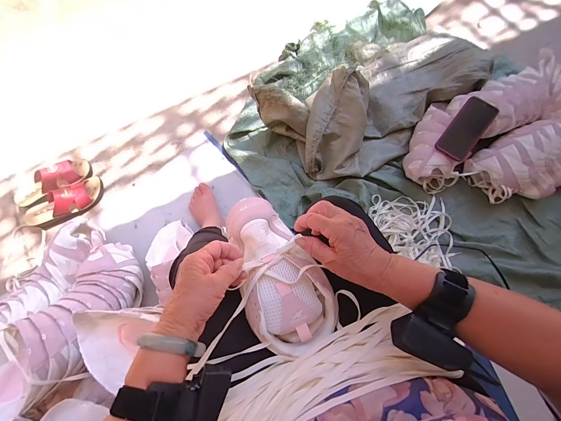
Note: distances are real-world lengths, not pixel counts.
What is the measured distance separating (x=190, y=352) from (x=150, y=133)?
845 millimetres

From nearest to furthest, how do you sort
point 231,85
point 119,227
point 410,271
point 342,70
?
point 410,271 → point 342,70 → point 119,227 → point 231,85

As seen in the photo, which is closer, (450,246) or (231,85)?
(450,246)

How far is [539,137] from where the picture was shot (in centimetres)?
76.3

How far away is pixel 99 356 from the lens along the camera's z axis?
445 mm

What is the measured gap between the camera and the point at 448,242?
29.92 inches

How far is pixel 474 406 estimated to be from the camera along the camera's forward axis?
277 millimetres

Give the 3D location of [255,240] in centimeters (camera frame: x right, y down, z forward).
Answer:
(-3.5, 4.1, 37.0)

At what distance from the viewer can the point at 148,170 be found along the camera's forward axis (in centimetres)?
87.0

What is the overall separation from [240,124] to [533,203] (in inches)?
37.09

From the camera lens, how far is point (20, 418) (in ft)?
1.581

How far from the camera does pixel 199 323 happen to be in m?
0.272

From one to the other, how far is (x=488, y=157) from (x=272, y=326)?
801 millimetres

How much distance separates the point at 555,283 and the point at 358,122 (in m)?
0.693

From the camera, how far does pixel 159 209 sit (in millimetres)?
836

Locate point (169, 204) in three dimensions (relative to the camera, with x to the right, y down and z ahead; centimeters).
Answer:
(-34.9, -1.9, 83.9)

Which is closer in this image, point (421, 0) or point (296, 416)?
point (296, 416)

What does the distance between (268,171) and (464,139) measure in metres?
0.566

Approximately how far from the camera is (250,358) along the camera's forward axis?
35.5 cm

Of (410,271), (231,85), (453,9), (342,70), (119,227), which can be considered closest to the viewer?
(410,271)

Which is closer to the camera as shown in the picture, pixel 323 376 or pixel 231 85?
pixel 323 376

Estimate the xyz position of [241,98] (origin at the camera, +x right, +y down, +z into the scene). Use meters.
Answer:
(-0.139, -0.397, 0.950)

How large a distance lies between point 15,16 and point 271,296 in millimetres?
1607
